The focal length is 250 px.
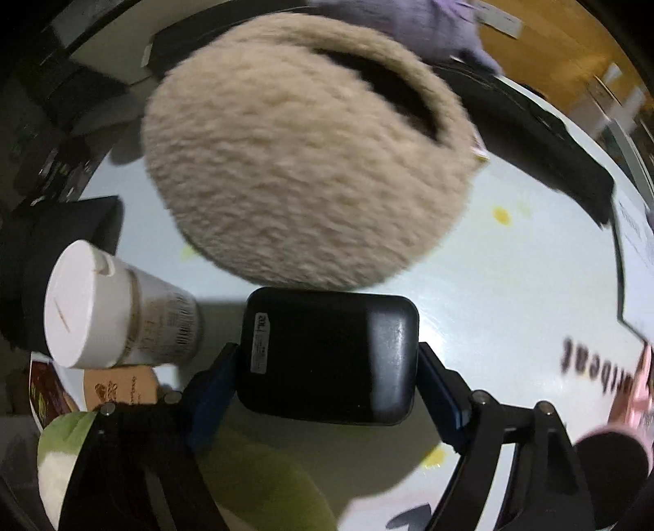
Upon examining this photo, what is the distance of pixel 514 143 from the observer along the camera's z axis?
125 millimetres

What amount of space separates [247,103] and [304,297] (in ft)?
0.245

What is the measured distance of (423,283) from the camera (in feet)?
0.392

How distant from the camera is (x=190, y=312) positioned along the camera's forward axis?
0.370ft

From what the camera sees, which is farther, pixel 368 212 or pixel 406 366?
pixel 406 366

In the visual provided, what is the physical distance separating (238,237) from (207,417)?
65 mm

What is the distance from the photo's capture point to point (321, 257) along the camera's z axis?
0.085 meters

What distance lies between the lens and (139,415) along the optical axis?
0.182 feet

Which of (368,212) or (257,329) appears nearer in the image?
(368,212)

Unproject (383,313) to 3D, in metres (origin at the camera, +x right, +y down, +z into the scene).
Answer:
(0.023, 0.014, 0.097)

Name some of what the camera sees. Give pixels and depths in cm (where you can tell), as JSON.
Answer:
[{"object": "black rounded case", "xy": [327, 351], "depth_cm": 9.5}, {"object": "white-lidded bottle", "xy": [106, 311]}, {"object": "fuzzy beige pouch", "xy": [307, 163], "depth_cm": 5.6}]

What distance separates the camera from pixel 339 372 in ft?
0.302

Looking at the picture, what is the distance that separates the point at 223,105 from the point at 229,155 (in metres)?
0.014

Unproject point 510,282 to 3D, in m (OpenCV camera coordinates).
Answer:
(0.107, 0.001, 0.115)

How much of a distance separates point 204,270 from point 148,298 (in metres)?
0.048

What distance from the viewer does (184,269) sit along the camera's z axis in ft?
0.429

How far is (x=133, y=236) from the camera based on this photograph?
0.466ft

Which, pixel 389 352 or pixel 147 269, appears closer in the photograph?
pixel 389 352
